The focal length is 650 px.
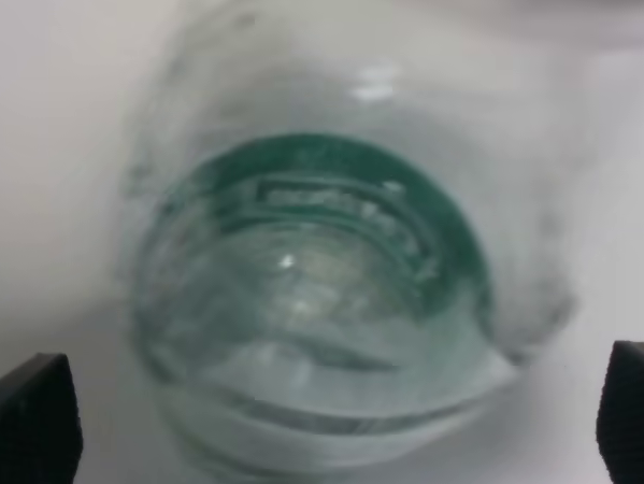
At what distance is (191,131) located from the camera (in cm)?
18.2

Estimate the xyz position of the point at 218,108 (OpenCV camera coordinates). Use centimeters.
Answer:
(-2.9, -3.8, 18.7)

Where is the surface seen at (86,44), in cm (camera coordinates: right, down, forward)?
(-6.7, -5.7, 19.0)

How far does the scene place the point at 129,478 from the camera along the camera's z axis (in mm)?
138

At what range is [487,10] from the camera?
0.222 metres

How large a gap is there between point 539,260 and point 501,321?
2.3 centimetres

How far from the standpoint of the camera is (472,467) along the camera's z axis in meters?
0.148

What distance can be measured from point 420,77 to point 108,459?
0.459 ft

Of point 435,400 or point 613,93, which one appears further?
point 613,93

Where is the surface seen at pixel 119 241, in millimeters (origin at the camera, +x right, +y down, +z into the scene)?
(-50, 0, 164)

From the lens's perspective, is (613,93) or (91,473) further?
(613,93)

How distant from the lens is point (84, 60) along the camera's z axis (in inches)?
7.38

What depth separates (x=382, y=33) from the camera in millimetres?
211

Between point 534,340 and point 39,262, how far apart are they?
0.124 meters

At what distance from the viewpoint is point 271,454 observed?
145 millimetres

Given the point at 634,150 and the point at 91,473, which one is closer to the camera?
the point at 91,473

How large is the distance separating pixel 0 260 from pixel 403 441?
103 millimetres

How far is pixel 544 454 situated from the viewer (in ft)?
0.499

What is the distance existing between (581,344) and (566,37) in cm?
10.9

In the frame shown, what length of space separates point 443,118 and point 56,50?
4.46 inches

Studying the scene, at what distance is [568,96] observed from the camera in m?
0.210
